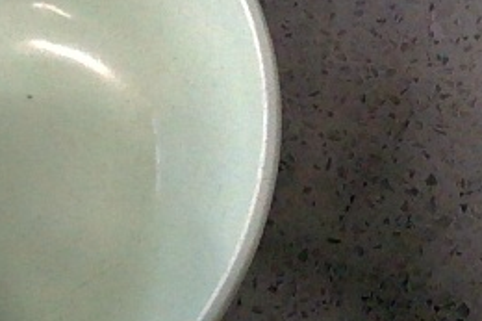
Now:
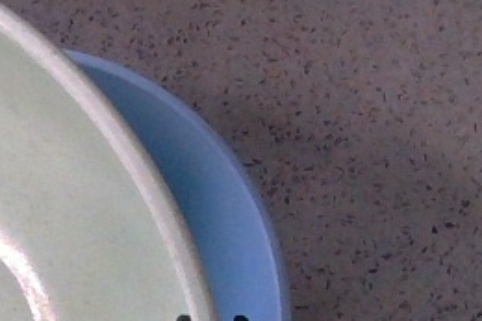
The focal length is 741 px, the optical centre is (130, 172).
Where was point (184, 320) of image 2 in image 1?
on the gripper
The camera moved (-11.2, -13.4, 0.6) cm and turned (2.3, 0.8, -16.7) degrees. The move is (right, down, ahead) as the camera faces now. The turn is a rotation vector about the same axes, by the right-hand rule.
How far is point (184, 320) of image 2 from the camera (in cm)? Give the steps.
Match in image 1: it moves with the camera, so can't triangulate
Estimated depth ≈ 9.5 cm
